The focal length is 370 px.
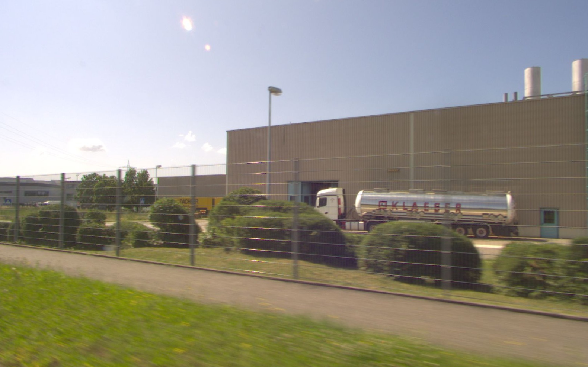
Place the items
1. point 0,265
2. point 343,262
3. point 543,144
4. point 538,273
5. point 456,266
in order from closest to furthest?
point 0,265
point 538,273
point 456,266
point 343,262
point 543,144

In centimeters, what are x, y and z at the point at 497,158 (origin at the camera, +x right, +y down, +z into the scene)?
(1621, -188, 2917)

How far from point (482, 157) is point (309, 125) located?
1598 cm

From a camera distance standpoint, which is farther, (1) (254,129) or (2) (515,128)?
(1) (254,129)

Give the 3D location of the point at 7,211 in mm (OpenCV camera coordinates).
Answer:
(-9312, 866, 11825)

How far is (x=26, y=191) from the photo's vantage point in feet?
37.0

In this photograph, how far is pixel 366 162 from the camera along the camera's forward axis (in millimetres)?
34037

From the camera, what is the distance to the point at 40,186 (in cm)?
1090

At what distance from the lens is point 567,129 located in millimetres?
27206

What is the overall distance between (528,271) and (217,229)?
9.11 meters

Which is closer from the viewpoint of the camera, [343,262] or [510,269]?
[510,269]

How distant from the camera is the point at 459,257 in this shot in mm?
8661

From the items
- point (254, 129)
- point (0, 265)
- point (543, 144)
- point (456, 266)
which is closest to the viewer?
point (0, 265)

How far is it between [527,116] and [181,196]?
29.5 m

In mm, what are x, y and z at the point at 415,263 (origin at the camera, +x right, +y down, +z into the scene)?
(2790, 1777, 8350)

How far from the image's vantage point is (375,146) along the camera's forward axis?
3373cm

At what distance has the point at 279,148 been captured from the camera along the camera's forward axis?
126 ft

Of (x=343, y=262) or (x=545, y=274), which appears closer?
(x=545, y=274)

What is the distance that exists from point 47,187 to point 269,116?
31.6 ft

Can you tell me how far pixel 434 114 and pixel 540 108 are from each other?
7.62 m

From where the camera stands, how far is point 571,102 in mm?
27191

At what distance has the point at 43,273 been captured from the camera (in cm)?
594

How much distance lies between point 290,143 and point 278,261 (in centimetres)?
2885
